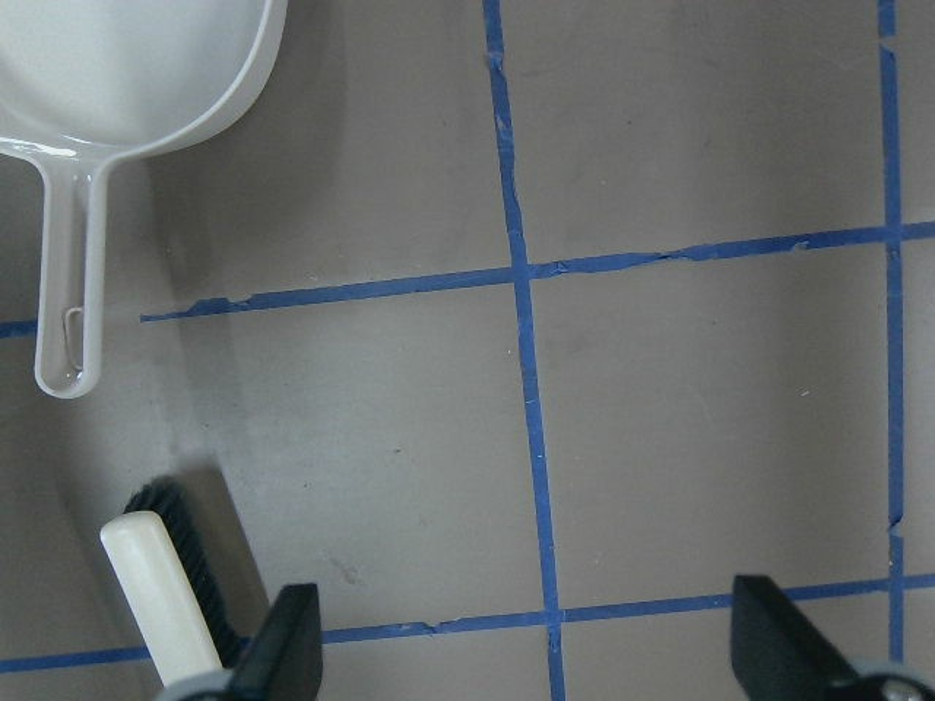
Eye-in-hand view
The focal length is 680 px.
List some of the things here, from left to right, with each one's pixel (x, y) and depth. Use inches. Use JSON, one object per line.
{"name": "white plastic dustpan", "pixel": [88, 88], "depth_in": 16.6}
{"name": "white brush", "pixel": [152, 576], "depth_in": 16.3}

